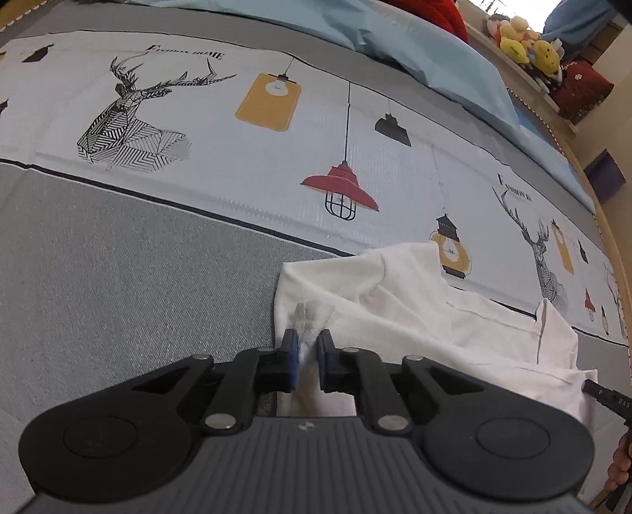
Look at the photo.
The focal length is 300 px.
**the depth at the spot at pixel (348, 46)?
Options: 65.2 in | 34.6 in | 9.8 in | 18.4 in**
18.4 in

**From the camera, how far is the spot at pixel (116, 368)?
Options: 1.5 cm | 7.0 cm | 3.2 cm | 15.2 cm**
15.2 cm

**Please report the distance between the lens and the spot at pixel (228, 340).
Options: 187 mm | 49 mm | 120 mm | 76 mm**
187 mm

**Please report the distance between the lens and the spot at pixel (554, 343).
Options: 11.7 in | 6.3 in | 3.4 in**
11.7 in

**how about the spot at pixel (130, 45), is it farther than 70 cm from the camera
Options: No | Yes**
No

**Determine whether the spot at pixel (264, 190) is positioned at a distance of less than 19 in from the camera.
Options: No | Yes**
Yes

